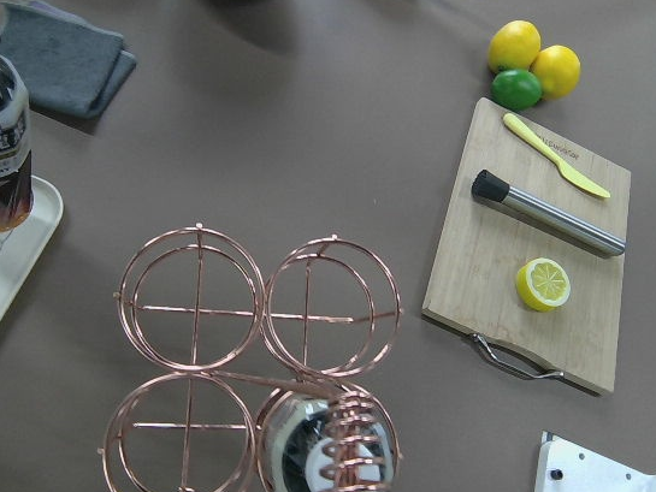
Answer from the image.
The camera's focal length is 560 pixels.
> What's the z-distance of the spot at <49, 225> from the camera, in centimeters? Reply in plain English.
Measured from the camera, the spot at <49, 225> is 48.8 cm away.
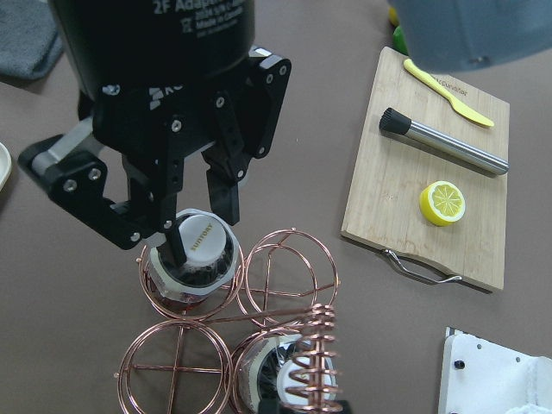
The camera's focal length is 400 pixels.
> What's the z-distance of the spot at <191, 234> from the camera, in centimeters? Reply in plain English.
Measured from the camera, the spot at <191, 234> is 29.3 cm away.
